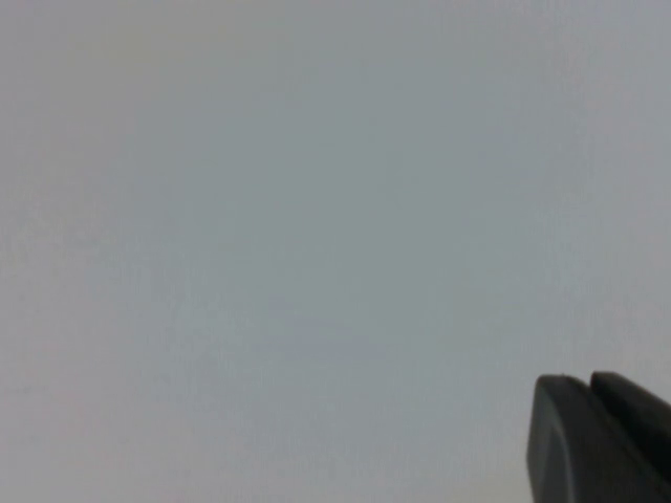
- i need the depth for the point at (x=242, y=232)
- Around 589 millimeters
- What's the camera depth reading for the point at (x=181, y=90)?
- Around 584 millimeters
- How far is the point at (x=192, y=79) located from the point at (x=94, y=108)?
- Around 96 millimeters
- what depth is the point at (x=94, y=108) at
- Around 592 millimeters
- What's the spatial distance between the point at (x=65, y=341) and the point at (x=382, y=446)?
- Around 316 millimeters
